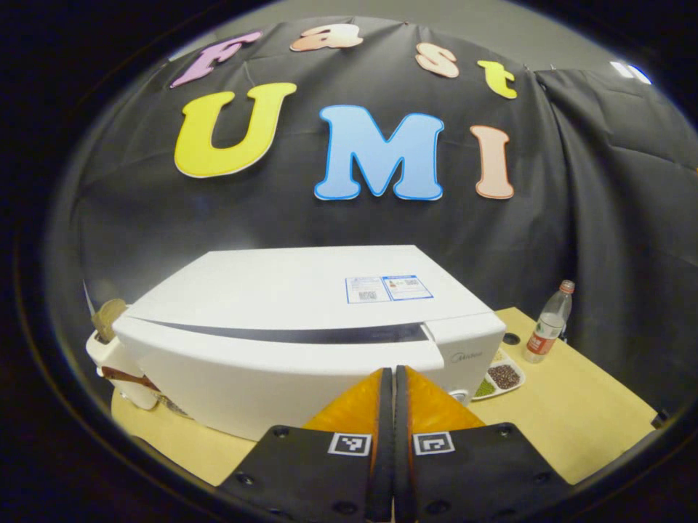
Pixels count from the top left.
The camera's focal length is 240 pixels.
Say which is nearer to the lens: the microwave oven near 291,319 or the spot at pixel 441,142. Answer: microwave oven near 291,319
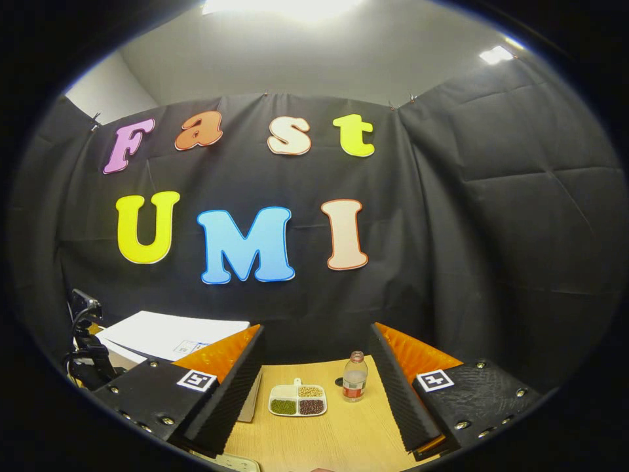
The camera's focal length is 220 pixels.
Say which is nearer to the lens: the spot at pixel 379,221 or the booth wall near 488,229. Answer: booth wall near 488,229
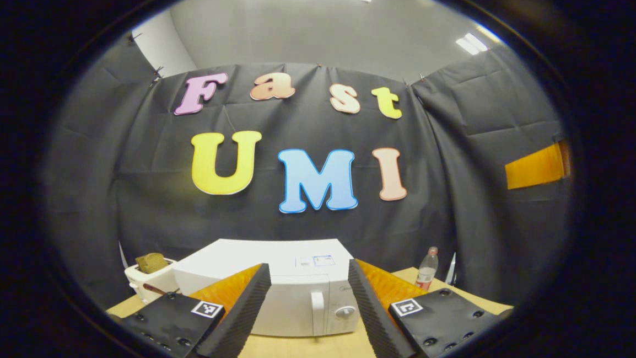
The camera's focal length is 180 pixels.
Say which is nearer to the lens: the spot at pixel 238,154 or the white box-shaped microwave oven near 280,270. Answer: white box-shaped microwave oven near 280,270
